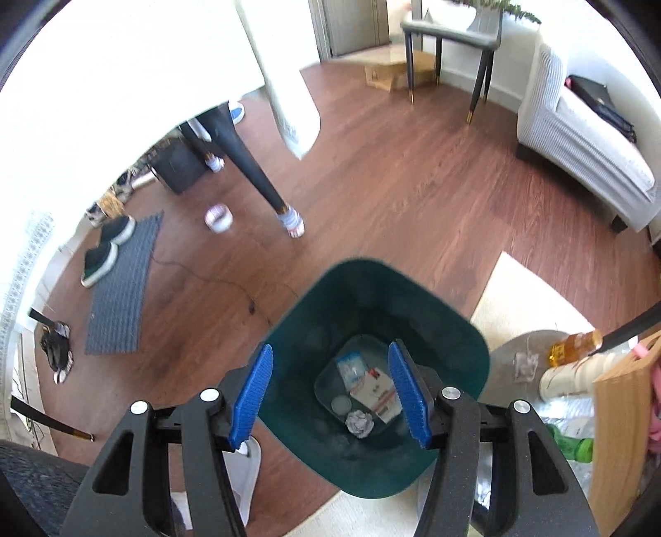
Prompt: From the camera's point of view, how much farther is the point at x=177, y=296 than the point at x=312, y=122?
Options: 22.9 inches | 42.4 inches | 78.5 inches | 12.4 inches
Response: 12.4 inches

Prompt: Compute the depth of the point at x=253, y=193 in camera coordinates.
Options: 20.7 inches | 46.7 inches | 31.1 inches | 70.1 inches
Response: 31.1 inches

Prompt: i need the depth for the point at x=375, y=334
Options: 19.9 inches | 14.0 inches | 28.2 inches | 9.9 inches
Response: 19.9 inches

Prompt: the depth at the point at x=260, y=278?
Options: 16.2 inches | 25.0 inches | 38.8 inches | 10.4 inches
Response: 25.0 inches

